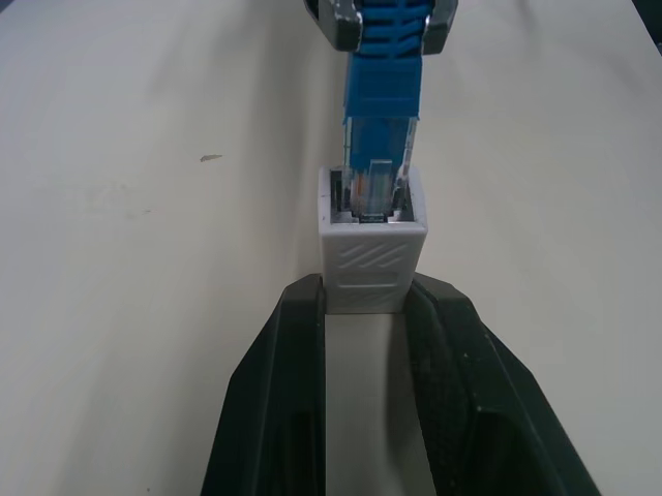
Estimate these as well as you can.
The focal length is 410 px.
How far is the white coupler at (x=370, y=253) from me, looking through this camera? Approximately 3.2 inches.
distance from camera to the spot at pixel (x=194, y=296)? Approximately 4.1 inches.
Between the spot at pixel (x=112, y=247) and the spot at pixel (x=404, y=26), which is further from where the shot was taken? The spot at pixel (x=112, y=247).
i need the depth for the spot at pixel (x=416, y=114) Approximately 2.7 inches.
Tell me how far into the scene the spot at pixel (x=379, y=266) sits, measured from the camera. Approximately 3.3 inches.
